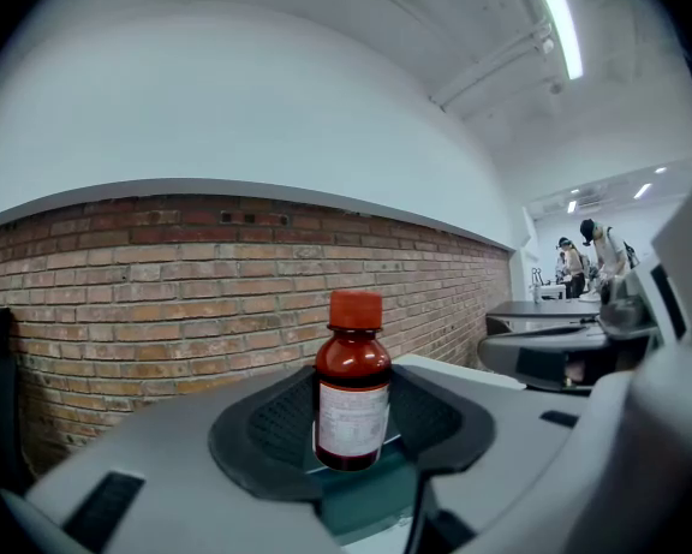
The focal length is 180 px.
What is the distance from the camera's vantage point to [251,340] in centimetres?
53.5

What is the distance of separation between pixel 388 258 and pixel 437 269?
0.432 meters

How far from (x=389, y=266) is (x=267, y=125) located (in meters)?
0.767

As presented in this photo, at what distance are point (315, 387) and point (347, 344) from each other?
31 millimetres

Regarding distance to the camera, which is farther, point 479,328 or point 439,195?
point 479,328

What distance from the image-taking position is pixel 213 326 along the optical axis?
1.584 ft

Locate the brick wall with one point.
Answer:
[147, 283]

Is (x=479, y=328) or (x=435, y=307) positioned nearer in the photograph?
(x=435, y=307)

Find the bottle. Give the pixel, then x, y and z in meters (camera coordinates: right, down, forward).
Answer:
(352,385), at (0.003, 0.053, 0.082)

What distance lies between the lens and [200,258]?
483mm

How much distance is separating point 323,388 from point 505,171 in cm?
370.8

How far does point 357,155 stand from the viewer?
2.153 ft

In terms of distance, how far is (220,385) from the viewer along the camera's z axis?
0.464 m

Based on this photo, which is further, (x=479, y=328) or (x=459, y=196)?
(x=479, y=328)

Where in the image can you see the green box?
(368, 498)

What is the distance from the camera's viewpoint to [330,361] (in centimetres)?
8.9

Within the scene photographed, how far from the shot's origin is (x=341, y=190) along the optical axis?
1.969 feet

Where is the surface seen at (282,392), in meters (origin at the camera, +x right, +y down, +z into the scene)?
(-0.026, 0.047, 0.064)

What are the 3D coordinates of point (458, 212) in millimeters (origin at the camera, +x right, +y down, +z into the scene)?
(746, -435, 1055)

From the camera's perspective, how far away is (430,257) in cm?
104.9
